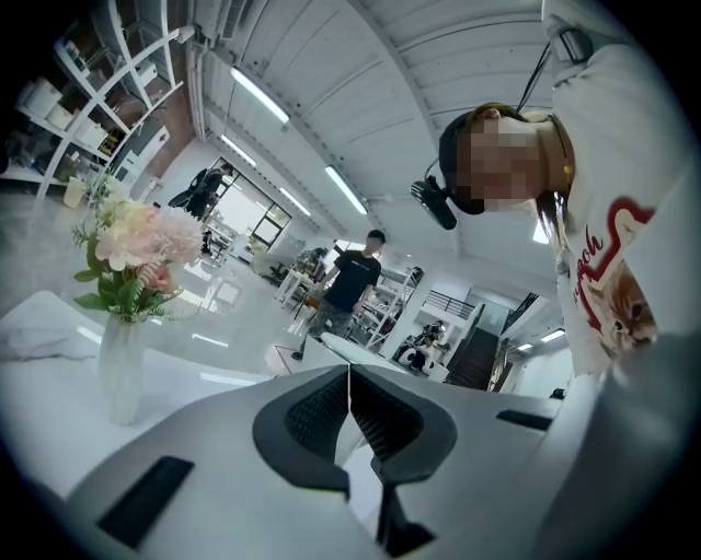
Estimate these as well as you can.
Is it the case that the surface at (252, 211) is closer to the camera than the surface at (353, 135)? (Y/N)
N.
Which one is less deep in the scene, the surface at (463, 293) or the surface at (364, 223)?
The surface at (364, 223).
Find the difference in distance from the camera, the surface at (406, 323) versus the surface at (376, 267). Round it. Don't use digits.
Five feet.
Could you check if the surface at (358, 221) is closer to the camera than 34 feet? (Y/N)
Y.
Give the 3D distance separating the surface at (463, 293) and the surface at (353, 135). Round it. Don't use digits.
Twenty-three feet.
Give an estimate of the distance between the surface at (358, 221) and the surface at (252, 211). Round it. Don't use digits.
Eleven feet.
